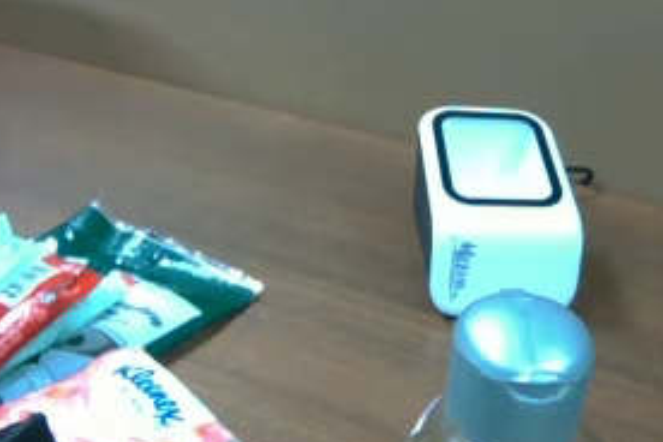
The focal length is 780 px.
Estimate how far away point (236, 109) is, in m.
0.720
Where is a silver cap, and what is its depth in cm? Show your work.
Pixel: (520, 368)
Opposite edges: (449, 366), (588, 383)
Span in pixels = sqrt((588 - 449)**2 + (383 - 366)**2) = 140 px
Real span ~ 3.0 cm
Distance from the camera = focal length * real span / span in pixels = 780 * 3.0 / 140 = 16.7 cm
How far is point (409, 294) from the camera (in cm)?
47.1
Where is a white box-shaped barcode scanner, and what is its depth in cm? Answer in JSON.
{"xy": [498, 214], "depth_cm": 44.6}
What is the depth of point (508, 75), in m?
0.634
